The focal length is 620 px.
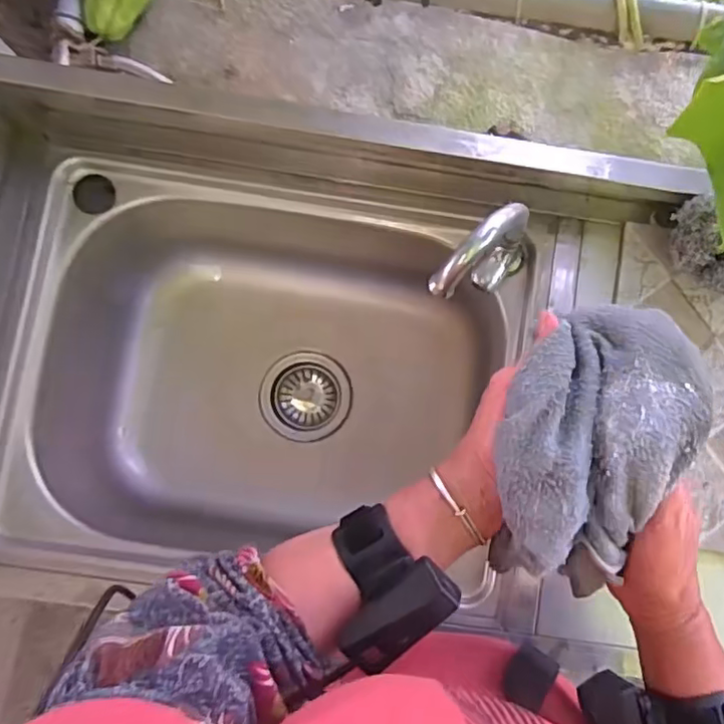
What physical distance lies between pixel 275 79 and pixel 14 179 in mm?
270

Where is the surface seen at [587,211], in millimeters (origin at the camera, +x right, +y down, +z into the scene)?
(227, -147, 599)

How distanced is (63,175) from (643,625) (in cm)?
63.6

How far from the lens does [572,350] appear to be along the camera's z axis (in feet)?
1.196

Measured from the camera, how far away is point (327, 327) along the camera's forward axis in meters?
0.775

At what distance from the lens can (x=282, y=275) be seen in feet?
2.493

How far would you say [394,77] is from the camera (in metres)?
0.690

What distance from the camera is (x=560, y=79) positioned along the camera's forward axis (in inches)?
26.71

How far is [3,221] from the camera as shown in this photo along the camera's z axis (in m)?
0.658

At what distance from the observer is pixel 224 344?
29.66 inches

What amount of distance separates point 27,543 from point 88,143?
39.6 cm

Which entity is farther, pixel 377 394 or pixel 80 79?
pixel 377 394

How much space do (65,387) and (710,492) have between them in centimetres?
63.2

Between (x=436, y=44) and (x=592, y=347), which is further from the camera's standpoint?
(x=436, y=44)

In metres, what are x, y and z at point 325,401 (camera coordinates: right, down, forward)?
(-0.037, 0.051, 0.787)

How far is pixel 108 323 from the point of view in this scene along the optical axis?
699 millimetres

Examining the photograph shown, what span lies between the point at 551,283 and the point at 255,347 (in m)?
0.355

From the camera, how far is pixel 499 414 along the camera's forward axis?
369mm

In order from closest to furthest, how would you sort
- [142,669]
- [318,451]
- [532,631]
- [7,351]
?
[142,669]
[532,631]
[7,351]
[318,451]

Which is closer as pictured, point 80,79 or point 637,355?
point 637,355

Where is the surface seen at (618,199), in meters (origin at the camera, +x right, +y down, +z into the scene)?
(0.255, -0.159, 0.594)

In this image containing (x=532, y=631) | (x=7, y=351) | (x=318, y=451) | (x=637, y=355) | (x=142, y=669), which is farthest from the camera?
(x=318, y=451)

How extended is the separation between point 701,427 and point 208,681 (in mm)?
283
